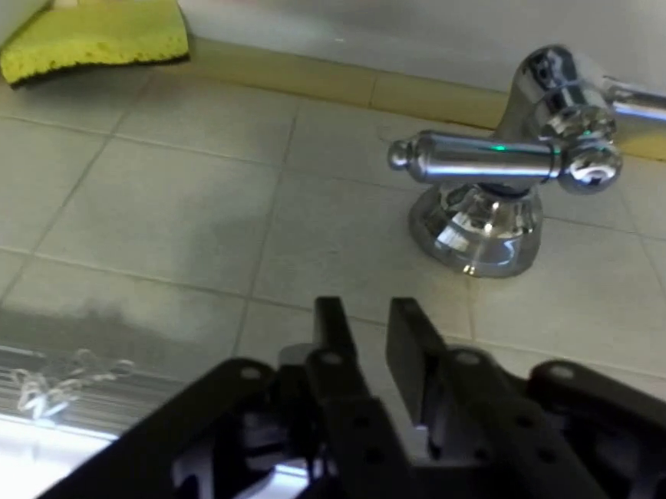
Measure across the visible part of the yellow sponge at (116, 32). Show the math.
Physical size ≈ 11.2 cm
Endpoints: (1, 50), (183, 22)
Size in pixels = √((183 − 1)² + (50 − 22)²) = 184 px
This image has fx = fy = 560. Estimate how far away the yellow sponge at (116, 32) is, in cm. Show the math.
Distance = focal length × physical size / size in pixels = 560 × 11.2 / 184 = 34.1 cm
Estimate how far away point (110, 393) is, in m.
0.207
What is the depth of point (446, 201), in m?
0.300
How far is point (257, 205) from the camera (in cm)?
31.9
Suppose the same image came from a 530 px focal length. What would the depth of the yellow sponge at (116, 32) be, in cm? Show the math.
Distance = focal length × physical size / size in pixels = 530 × 11.2 / 184 = 32.3 cm
